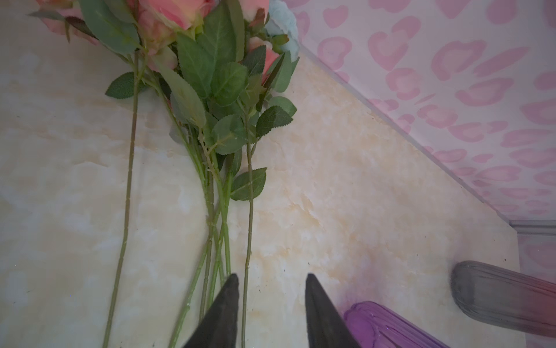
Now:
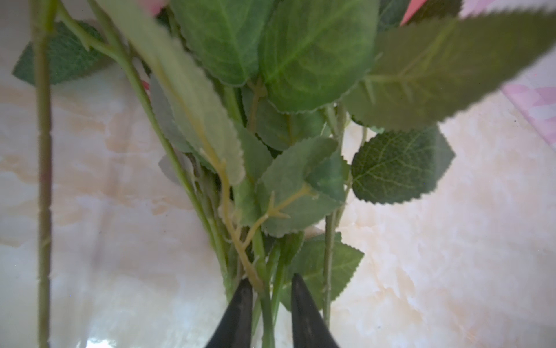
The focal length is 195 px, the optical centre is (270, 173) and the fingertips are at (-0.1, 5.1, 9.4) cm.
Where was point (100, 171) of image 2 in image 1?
[142, 136]
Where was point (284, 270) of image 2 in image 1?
[231, 179]
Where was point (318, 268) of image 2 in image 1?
[249, 180]
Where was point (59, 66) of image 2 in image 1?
[129, 90]
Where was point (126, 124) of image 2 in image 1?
[154, 115]
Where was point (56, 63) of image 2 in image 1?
[127, 89]
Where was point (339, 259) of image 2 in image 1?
[255, 175]
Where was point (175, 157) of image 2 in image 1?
[177, 129]
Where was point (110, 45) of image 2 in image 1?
[152, 82]
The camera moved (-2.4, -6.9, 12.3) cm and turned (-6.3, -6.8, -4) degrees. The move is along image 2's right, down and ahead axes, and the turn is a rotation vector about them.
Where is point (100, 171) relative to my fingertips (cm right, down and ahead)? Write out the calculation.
In image 1: (142, 136)
Lens distortion: small
Without the rotation = (142, 136) rotated by (6.3, 6.8, 4) degrees = (173, 109)
Parallax in x = 173 - 100 = 73 px
Pixels from centre = 173 - 270 = -97 px
Depth = (focal length × move right - pixels from centre × move ahead) / parallax = (195 × (-2.4) - (-97) × 12.3) / 73 = (-468 - (-1193.1)) / 73 = 725.1 / 73 = 9.9 cm
Right of the camera = (x - centre x) × depth / focal length = (100 - 270) × 9.9 / 195 = -8.6 cm
Down from the camera = (y - centre y) × depth / focal length = (171 - 173) × 9.9 / 195 = -0.1 cm
From the fingertips = (right, down, depth) - fingertips = (-8.6, -0.1, 9.9) - (-0.1, 5.1, 9.4) = (-8.5, -5.2, 0.5) cm
Between the fingers? no
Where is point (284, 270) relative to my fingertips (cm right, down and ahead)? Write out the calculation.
In image 1: (231, 179)
Lens distortion: small
Without the rotation = (231, 179) rotated by (6.3, 6.8, 4) degrees = (255, 156)
Parallax in y = 156 - 270 = -114 px
Pixels from centre = 156 - 173 = -17 px
Depth = (focal length × move down - pixels from centre × move ahead) / parallax = (195 × (-6.9) - (-17) × 12.3) / (-114) = (-1345.5 - (-209.1)) / (-114) = -1136.4 / (-114) = 10.0 cm
Right of the camera ≈ 0.7 cm
Down from the camera ≈ 4.6 cm
From the fingertips = (right, down, depth) - fingertips = (0.7, 4.6, 10.0) - (-0.1, 5.1, 9.4) = (0.8, -0.5, 0.6) cm
Between the fingers? maybe
